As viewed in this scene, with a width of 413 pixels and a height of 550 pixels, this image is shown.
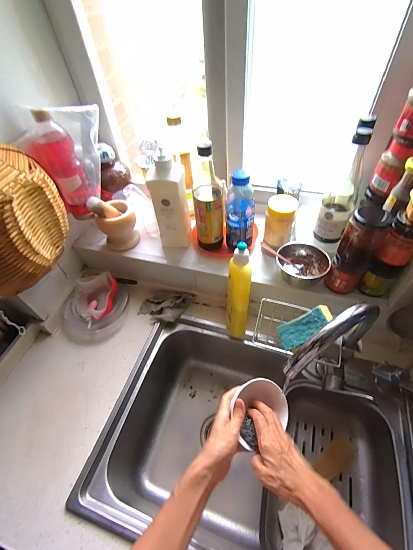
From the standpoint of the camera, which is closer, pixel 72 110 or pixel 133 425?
pixel 72 110

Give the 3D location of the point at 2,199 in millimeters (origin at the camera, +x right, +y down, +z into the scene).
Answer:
(-356, -132, 466)

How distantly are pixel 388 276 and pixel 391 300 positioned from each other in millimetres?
56

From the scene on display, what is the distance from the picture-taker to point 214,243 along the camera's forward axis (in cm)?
72.9

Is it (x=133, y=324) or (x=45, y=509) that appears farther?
(x=133, y=324)

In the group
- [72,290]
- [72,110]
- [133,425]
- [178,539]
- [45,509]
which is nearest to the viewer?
[178,539]

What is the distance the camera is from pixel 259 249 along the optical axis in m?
0.73

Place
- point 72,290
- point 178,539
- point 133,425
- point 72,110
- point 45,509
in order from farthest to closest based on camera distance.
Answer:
point 72,290 → point 133,425 → point 72,110 → point 45,509 → point 178,539

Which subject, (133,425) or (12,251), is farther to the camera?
(133,425)

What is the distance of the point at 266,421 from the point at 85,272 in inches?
26.87

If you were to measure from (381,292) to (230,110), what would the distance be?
53.6cm

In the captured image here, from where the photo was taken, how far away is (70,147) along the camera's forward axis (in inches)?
24.15

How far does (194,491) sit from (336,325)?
30.5 centimetres

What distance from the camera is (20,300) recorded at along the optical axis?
2.123 ft

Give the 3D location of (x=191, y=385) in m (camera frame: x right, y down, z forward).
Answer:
(-0.046, 0.341, 0.822)

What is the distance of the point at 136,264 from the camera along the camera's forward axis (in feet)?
2.47

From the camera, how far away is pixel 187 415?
2.595ft

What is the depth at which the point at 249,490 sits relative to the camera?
0.67 m

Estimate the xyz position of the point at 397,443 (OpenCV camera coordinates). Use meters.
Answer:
(0.375, 0.331, 0.525)

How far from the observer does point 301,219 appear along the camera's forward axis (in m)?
0.72

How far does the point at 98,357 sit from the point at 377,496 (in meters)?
0.68

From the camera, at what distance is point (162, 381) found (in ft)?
2.54

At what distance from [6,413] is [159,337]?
38.2cm
